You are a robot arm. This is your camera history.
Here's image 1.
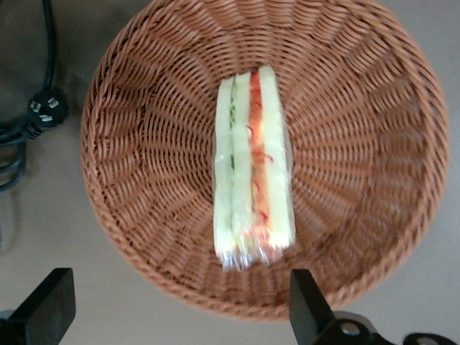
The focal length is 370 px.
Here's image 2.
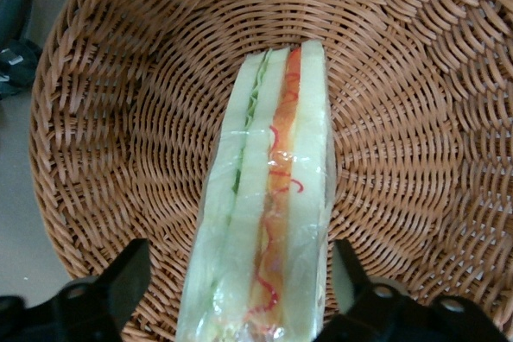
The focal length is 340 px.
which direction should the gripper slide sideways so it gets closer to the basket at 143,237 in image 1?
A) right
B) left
B)
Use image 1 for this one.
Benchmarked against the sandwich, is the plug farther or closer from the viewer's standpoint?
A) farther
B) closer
A)
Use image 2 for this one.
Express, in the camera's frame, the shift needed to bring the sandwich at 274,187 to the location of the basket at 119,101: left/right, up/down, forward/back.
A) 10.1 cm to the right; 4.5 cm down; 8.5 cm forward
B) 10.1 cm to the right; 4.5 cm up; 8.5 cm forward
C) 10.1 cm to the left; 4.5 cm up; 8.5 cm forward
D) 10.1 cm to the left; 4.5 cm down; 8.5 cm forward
C)
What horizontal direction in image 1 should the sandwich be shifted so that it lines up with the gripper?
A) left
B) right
A)
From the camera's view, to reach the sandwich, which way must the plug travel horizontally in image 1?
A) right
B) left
A)
